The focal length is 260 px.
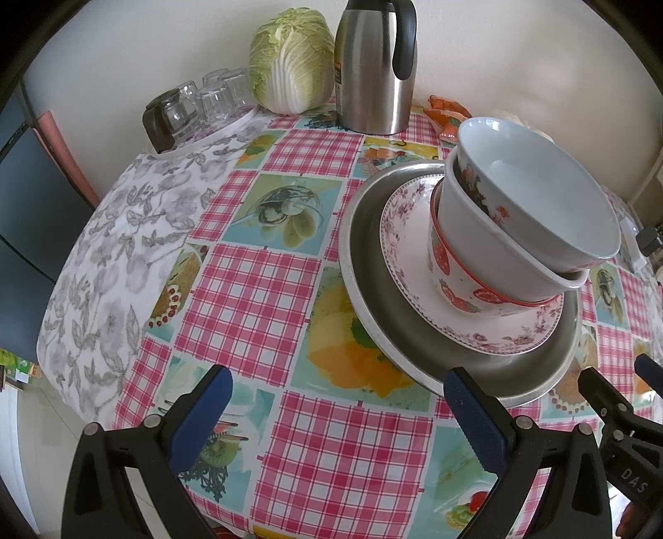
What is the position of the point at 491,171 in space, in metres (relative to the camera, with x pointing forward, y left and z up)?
(0.122, -0.095, 0.074)

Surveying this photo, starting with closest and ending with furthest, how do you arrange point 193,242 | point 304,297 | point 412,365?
point 412,365, point 304,297, point 193,242

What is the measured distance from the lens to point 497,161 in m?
0.125

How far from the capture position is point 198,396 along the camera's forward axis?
7.8 centimetres

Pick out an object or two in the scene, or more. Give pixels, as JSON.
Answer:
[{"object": "steel jug", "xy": [372, 71]}, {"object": "cabbage", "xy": [290, 63]}]

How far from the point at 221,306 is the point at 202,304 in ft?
0.075

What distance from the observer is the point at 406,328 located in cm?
16.0

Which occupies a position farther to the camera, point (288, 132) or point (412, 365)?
point (288, 132)

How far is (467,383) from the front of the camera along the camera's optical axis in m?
0.087

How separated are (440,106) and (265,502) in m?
0.595

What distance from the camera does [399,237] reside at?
20.7 centimetres

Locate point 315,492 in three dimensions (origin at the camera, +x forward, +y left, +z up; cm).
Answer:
(15.2, 1.6, -15.6)

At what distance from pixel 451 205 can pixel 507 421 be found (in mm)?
103

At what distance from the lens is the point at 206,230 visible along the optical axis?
0.273 m

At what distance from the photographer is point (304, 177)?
304 mm

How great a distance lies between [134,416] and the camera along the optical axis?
0.175 m

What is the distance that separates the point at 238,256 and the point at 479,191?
0.231m
